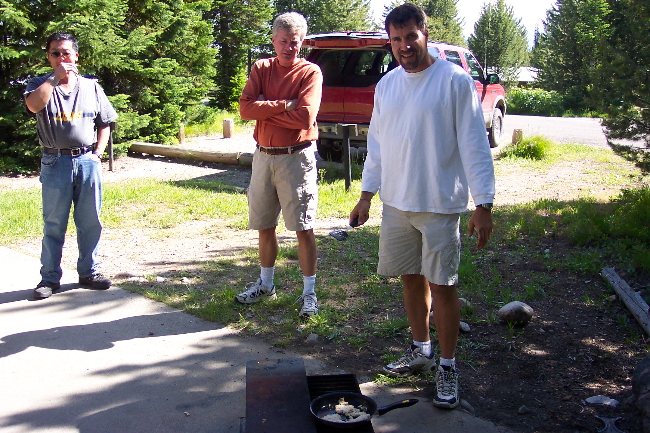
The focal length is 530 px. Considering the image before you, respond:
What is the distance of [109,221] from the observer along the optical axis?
6762 millimetres

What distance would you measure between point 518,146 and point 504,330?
7.80 metres

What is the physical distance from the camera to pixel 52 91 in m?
4.11

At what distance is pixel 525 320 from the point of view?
3.79m

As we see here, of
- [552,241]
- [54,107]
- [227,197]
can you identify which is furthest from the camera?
[227,197]

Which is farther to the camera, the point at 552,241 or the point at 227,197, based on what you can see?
the point at 227,197

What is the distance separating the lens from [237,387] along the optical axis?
10.4ft

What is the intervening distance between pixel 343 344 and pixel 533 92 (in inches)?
1241

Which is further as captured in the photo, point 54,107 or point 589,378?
point 54,107

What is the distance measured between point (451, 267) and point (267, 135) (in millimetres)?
1887

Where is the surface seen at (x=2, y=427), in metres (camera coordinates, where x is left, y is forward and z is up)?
(1.70, 2.79, -1.11)

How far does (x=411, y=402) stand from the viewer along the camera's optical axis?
8.48ft

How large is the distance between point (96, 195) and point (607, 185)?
281 inches

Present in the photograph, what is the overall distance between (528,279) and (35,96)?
14.1 ft

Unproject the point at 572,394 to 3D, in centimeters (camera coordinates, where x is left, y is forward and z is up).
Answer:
(-142, 303, -102)

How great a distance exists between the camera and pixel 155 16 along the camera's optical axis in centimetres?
1212

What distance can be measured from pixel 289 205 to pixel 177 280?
1.52 m

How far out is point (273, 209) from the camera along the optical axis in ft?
13.8

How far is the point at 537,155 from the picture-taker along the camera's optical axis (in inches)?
411

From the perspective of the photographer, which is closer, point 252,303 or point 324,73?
point 252,303

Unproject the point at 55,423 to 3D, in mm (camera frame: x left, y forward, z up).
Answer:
(1442, 2826, -1108)

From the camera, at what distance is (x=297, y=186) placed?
4.05 meters

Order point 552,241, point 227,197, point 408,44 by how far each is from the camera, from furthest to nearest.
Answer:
point 227,197 > point 552,241 > point 408,44
